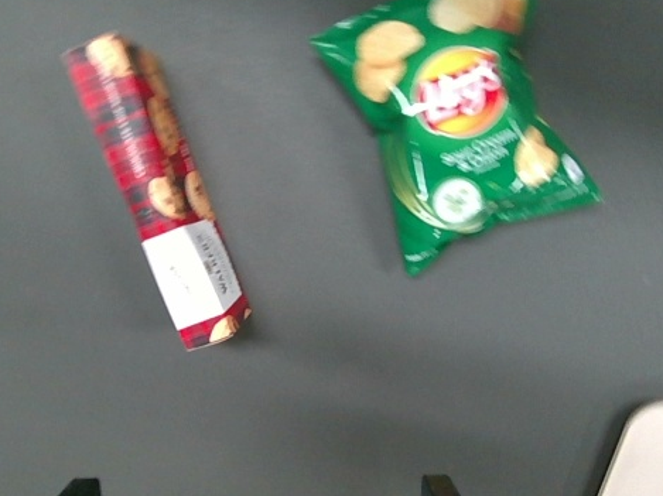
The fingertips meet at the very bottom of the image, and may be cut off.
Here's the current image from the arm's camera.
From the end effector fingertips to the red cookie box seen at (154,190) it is 29cm.
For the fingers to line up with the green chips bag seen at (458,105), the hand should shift 13cm to the right.
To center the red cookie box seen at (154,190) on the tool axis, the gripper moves 9cm to the left and 9cm up.
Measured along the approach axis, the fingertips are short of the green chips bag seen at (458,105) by 25cm.
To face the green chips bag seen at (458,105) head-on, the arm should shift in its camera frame up.
